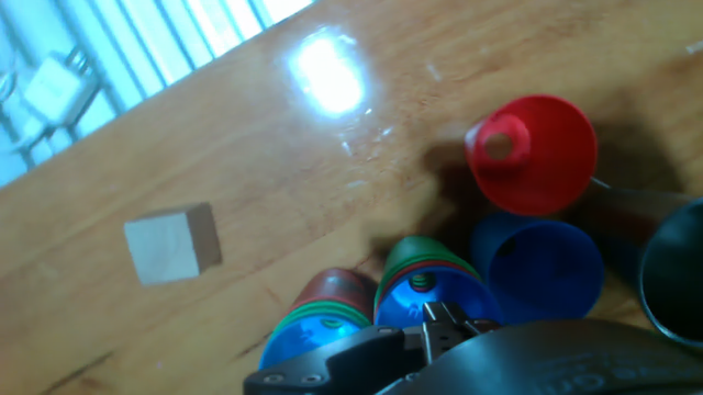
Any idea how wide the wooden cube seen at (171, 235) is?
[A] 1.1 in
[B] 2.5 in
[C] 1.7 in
B
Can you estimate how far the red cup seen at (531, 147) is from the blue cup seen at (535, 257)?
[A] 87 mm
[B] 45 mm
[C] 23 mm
A
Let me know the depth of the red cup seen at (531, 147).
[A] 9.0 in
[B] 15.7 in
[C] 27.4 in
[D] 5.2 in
B
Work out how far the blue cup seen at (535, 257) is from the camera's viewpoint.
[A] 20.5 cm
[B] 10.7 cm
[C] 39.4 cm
C
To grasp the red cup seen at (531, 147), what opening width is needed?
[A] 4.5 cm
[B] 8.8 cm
B
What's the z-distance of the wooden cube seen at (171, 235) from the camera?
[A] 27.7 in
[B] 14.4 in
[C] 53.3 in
B
